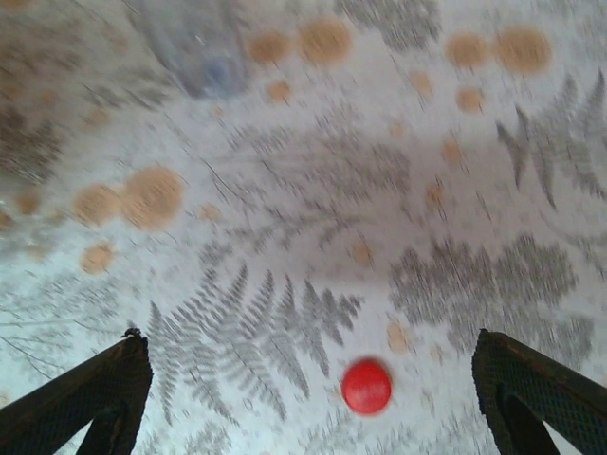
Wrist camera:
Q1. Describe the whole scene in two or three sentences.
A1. A camera looks down past two dark gripper fingers at a pale surface patterned with grey ferns, leaves, small purplish sprigs and tan spots. A small, round red object lies between the fingers, towards the bottom of the view. A translucent, bluish-grey object is partly visible at the top, left of centre.

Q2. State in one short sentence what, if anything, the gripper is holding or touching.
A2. The gripper is open and isn't holding anything.

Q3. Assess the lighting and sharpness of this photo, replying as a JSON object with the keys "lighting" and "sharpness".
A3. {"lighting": "dim and uneven, with soft shadows", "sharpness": "slightly soft, with some blur"}

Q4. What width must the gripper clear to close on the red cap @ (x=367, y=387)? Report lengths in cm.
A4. Around 3.1cm.

